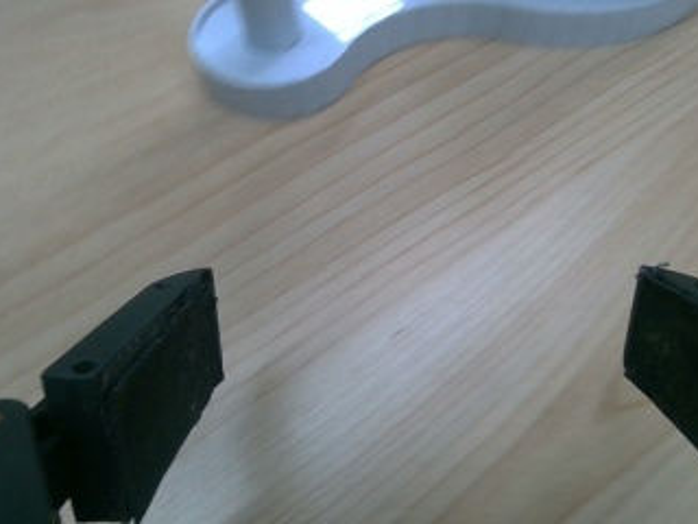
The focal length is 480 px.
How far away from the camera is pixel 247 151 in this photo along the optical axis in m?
0.161

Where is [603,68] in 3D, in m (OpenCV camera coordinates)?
(0.097, -0.074, 0.175)

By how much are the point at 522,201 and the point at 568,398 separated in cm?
6.1

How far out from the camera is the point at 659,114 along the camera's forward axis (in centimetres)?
16.3

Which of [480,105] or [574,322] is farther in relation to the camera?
[480,105]

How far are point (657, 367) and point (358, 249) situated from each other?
0.083m

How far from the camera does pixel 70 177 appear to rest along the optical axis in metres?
0.158

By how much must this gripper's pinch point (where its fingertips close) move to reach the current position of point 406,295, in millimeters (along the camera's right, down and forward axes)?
(2, 2, 22)

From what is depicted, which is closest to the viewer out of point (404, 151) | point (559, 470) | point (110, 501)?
point (110, 501)

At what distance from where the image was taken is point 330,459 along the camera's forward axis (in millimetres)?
116

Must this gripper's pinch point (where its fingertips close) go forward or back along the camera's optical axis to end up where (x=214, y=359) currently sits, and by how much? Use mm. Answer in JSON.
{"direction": "back", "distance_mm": 20}

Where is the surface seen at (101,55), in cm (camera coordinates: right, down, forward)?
(-9.5, -7.9, 18.5)

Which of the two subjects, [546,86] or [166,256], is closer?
[166,256]

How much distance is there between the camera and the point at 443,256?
140 millimetres

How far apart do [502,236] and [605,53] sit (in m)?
0.097

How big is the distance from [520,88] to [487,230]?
0.211ft

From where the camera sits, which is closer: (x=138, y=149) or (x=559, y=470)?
(x=559, y=470)

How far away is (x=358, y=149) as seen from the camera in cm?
16.0

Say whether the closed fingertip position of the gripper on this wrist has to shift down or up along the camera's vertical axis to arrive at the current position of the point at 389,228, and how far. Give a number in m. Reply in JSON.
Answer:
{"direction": "up", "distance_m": 0.018}

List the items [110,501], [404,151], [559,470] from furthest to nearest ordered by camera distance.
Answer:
[404,151] > [559,470] > [110,501]

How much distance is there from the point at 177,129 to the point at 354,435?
11.8 cm

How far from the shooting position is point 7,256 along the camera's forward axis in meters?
0.145

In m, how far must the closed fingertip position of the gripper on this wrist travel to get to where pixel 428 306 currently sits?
0.022

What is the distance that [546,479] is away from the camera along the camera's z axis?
0.112 metres

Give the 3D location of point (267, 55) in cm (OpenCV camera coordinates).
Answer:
(-2.8, -7.1, 16.4)

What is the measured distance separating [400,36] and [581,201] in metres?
0.091

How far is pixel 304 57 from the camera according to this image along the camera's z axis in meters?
0.162
